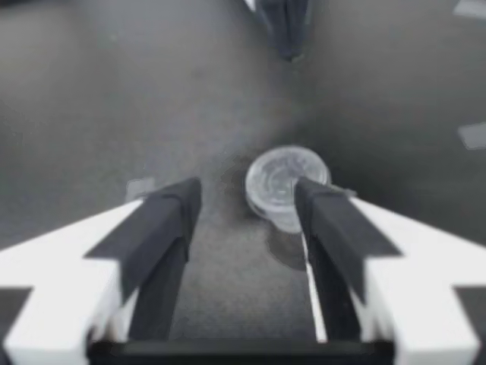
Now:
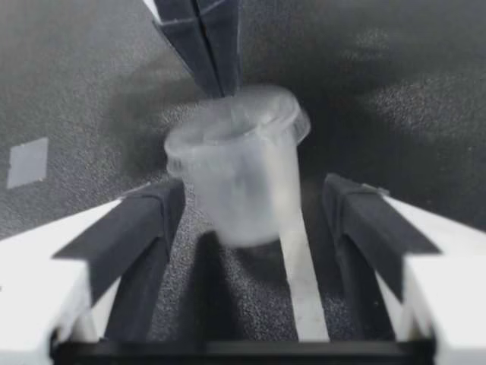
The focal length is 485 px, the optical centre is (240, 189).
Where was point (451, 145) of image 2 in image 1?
[410, 206]
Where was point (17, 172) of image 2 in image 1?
[132, 198]
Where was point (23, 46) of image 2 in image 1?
[138, 120]
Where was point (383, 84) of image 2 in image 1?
[373, 168]
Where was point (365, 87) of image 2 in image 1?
[362, 169]
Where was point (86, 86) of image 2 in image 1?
[182, 150]
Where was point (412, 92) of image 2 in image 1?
[390, 174]
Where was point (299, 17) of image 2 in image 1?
[325, 124]
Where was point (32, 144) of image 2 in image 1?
[143, 182]
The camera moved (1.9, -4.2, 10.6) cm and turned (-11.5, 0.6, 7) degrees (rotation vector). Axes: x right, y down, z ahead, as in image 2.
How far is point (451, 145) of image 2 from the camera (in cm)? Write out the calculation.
Same point in image 1: (410, 206)
Lens distortion: small
With the camera's turn undone = (410, 206) rotated by (11.5, -0.6, -7) degrees = (402, 87)
Parallax in y = 87 − 145 = -58 px
Pixels from centre = 87 − 189 = -102 px
Depth = (focal length × move down − pixels from centre × move ahead) / parallax = (485 × (-4.2) − (-102) × 10.6) / (-58) = (-2037 − (-1081.2)) / (-58) = -955.8 / (-58) = 16.5 cm
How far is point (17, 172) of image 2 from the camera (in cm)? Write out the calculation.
Same point in image 1: (132, 198)
Lens distortion: small
With the camera's turn undone = (132, 198) rotated by (11.5, -0.6, -7) degrees = (121, 114)
Parallax in x = 121 − 17 = 104 px
Pixels from centre = 121 − 240 = -119 px
Depth = (focal length × move right − pixels from centre × move ahead) / parallax = (485 × 1.9 − (-119) × 10.6) / 104 = (921.5 − (-1261.4)) / 104 = 2182.9 / 104 = 21.0 cm
